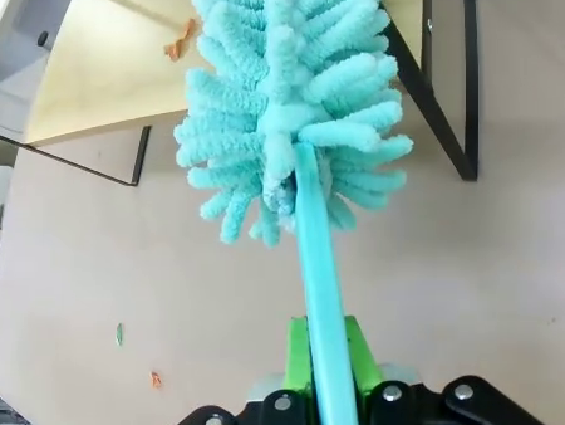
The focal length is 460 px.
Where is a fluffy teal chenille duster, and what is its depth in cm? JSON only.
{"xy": [293, 39], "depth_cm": 13.8}
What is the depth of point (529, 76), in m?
0.325
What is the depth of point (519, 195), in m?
0.315
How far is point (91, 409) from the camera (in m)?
0.519
